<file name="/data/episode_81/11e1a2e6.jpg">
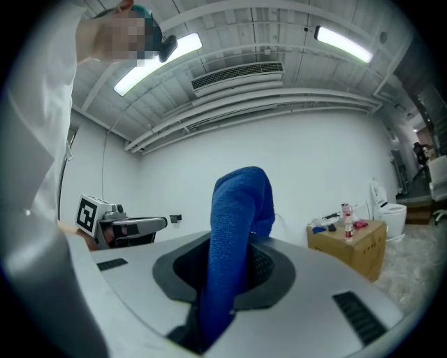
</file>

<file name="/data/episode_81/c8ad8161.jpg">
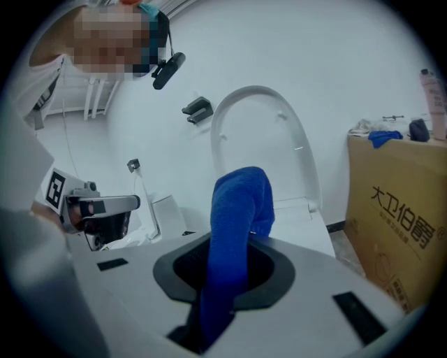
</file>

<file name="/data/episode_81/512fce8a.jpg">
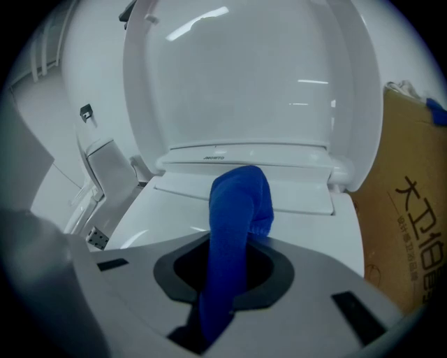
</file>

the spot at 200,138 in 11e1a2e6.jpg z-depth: 6 ft.
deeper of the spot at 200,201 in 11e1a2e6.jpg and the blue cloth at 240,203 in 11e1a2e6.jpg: The spot at 200,201 in 11e1a2e6.jpg.
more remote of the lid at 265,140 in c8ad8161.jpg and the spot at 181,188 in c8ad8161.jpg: The spot at 181,188 in c8ad8161.jpg.
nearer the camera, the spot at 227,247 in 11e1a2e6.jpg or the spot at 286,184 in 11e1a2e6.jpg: The spot at 227,247 in 11e1a2e6.jpg.
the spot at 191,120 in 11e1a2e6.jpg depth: 5 ft.
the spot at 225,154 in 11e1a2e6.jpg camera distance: 5 ft.
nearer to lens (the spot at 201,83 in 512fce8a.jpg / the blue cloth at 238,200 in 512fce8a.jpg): The blue cloth at 238,200 in 512fce8a.jpg.
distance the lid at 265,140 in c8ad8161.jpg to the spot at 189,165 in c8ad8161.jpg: 2 ft.
